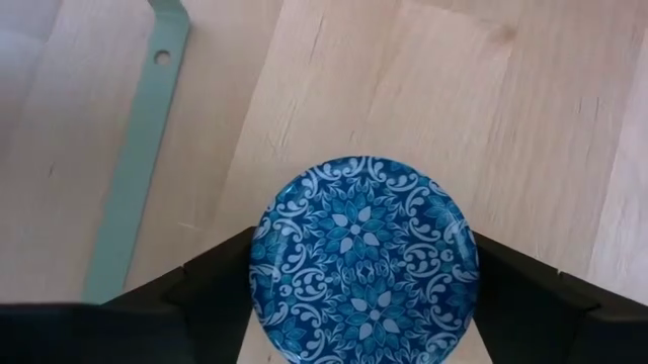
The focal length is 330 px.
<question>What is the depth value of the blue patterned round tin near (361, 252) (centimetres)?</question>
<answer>8.6 cm</answer>
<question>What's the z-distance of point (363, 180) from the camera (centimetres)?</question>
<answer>8.7 cm</answer>
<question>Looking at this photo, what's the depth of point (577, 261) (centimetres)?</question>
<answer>12.0 cm</answer>
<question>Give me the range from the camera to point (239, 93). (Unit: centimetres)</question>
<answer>13.3 cm</answer>
